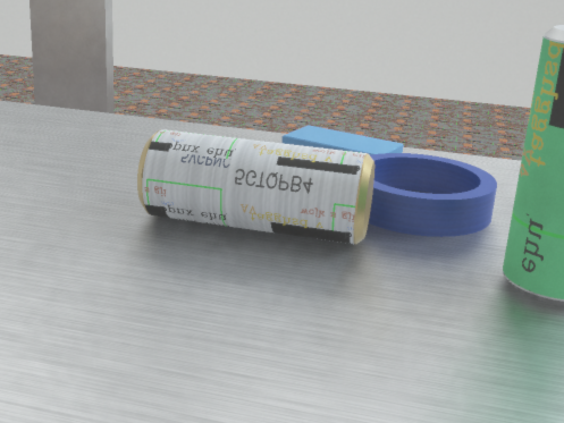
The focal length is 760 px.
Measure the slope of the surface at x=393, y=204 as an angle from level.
Around 90°

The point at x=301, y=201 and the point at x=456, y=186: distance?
Around 6 inches

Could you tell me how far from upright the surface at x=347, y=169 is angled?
Around 55°

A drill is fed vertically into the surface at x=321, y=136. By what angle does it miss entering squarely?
Around 1°

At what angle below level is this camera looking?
Around 21°

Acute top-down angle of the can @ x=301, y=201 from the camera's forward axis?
Around 79°

